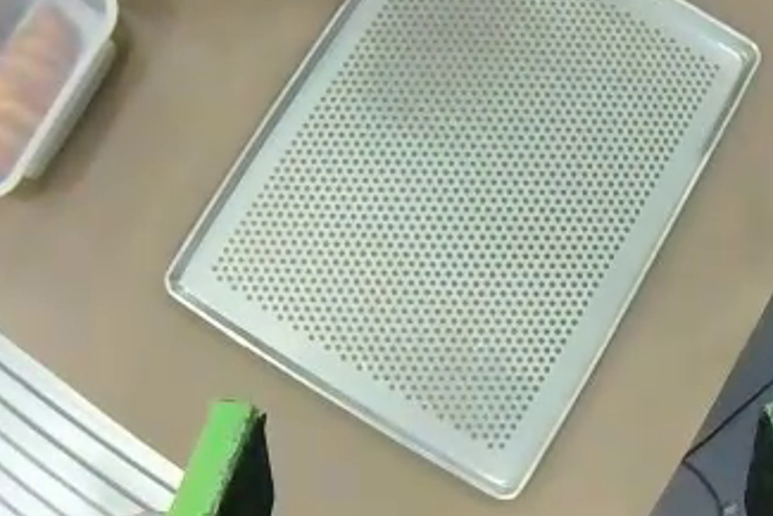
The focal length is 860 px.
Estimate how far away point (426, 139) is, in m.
0.66
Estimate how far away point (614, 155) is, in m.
0.66
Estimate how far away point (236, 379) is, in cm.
61.2
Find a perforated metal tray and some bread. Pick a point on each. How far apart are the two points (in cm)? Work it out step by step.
Perforated metal tray: pixel (434, 229), depth ≈ 64.2 cm
Bread: pixel (22, 79), depth ≈ 60.7 cm
Gap across the image ≈ 35.0 cm
Depth gap = 64.2 - 60.7 = 3.5 cm
Total distance = √(gap across the image² + depth gap²) = √(35.0² + 3.5²) = 35.2 cm
